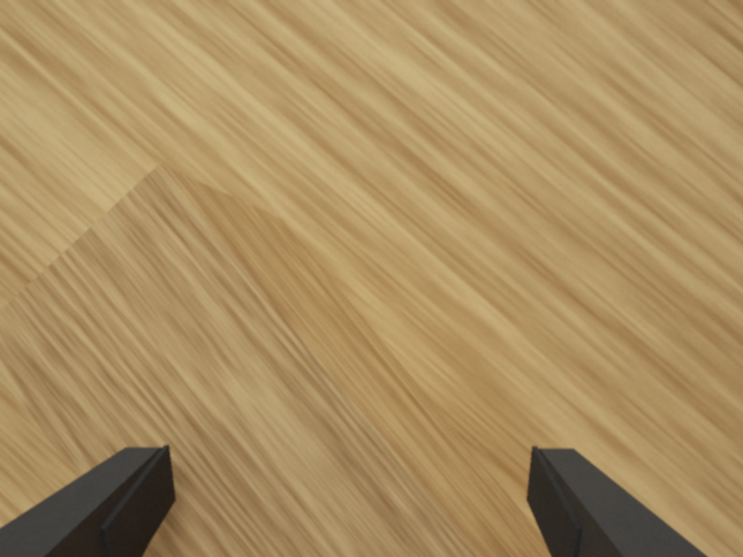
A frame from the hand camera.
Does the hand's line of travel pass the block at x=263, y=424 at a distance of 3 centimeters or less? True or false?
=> True
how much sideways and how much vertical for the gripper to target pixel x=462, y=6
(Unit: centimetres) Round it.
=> 3 centimeters right / 11 centimeters up
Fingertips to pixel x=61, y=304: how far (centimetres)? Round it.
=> Approx. 7 centimeters
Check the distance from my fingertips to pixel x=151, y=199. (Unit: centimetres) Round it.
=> Approx. 7 centimeters
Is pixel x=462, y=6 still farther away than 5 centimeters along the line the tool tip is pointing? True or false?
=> True
